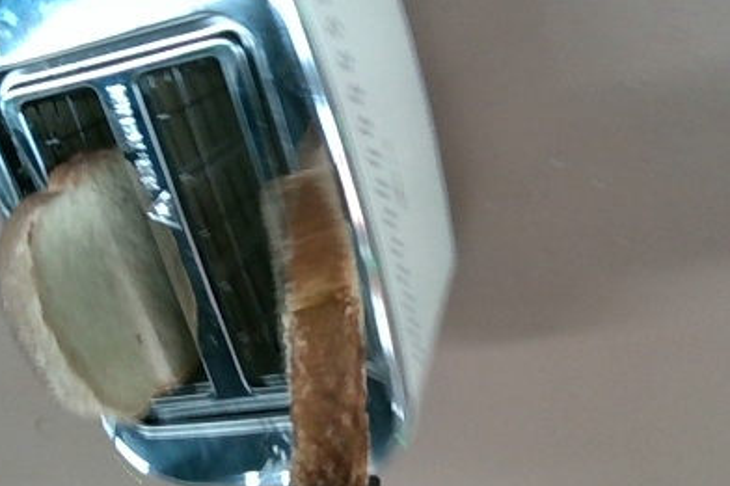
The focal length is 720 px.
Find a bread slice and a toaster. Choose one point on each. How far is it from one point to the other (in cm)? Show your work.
Bread slice: pixel (90, 306), depth ≈ 26.8 cm
Toaster: pixel (185, 30), depth ≈ 24.1 cm
Difference across the image ≈ 10.4 cm
Depth difference = 26.8 - 24.1 = 2.7 cm
Straight-line distance = √(difference across the image² + depth difference²) = √(10.4² + 2.7²) = 10.7 cm
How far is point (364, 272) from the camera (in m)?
0.27
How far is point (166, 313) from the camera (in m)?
0.29
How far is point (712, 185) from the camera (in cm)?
40.8
